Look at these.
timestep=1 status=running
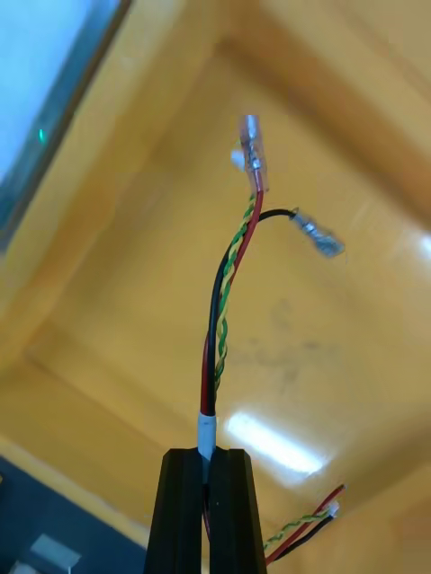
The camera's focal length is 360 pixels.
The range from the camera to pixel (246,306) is 24.2 cm.
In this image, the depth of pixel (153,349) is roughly 26.3 cm.
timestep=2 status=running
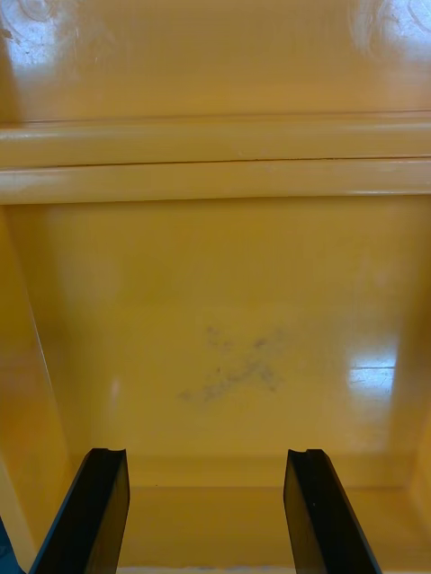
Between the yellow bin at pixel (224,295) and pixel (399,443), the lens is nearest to the yellow bin at pixel (224,295).
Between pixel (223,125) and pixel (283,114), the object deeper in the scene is pixel (283,114).
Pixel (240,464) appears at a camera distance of 30.7 cm.
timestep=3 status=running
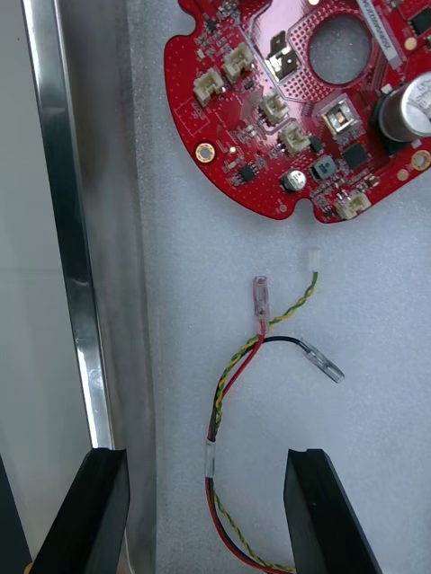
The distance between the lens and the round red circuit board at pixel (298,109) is 11.0 cm.
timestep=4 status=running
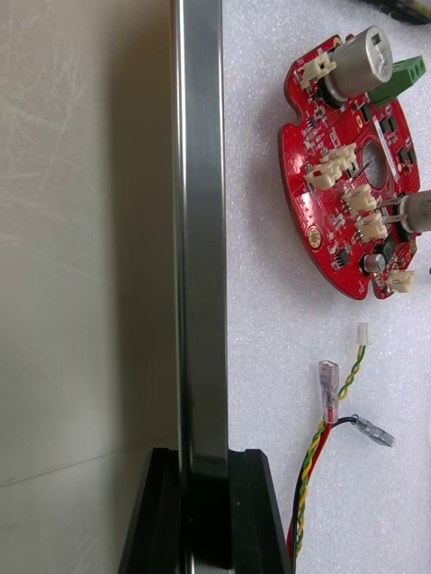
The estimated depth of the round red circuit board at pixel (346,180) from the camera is 15.1 cm.
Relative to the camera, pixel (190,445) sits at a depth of 8.3 cm.
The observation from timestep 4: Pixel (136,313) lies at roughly 12.4 cm from the camera.
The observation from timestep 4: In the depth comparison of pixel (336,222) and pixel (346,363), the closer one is pixel (336,222).
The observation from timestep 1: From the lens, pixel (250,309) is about 24.2 cm away.
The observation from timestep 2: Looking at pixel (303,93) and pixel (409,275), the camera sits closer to pixel (303,93).
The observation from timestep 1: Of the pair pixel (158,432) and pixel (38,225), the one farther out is pixel (158,432).
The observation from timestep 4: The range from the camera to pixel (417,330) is 19.8 cm.
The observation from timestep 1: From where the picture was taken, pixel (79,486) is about 23.8 cm away.
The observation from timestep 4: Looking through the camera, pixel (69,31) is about 10.9 cm away.
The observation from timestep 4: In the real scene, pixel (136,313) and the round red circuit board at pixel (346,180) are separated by 10.3 cm, point to point.
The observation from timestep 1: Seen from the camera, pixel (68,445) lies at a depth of 25.1 cm.
